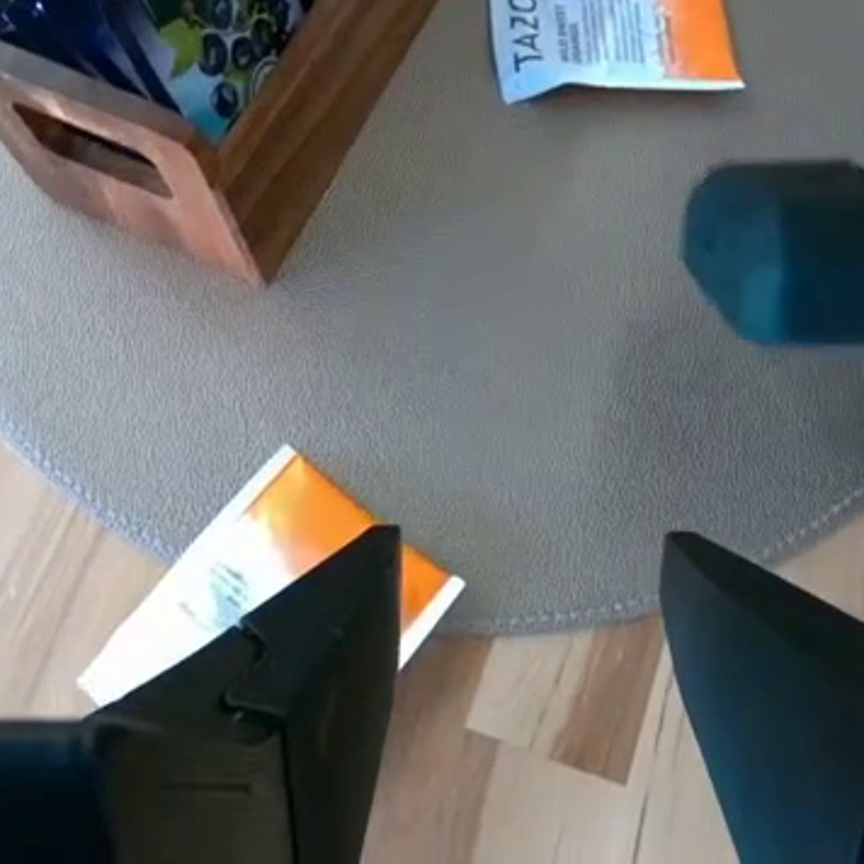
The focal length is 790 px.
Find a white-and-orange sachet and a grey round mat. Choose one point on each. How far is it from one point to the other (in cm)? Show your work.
White-and-orange sachet: pixel (617, 42), depth ≈ 26.4 cm
Grey round mat: pixel (496, 355), depth ≈ 23.6 cm
Difference in the image plane ≈ 11.6 cm
Depth difference = 26.4 - 23.6 = 2.8 cm
Total distance = sqrt(difference in the image plane^2 + depth difference^2) = sqrt(11.6^2 + 2.8^2) = 11.9 cm
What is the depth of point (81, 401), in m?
0.228
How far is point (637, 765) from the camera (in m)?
0.204
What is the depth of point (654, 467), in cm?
22.8
